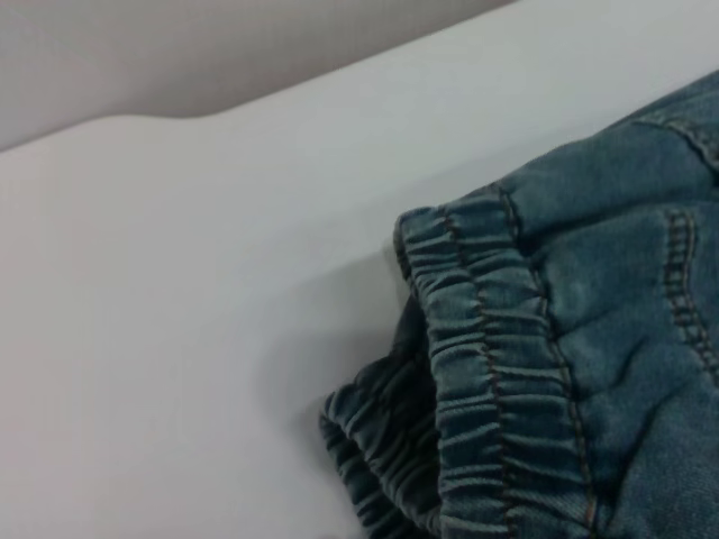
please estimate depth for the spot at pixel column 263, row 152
The camera is 0.319 metres from the spot at pixel column 263, row 152.
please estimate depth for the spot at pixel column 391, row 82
The camera is 0.336 metres from the spot at pixel column 391, row 82.
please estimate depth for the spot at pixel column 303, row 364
The camera is 0.261 metres from the spot at pixel column 303, row 364.
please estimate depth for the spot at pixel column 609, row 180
The camera is 0.207 metres from the spot at pixel column 609, row 180.
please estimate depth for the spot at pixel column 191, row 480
The camera is 0.243 metres from the spot at pixel column 191, row 480.
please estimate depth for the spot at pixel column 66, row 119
The camera is 0.336 metres from the spot at pixel column 66, row 119.
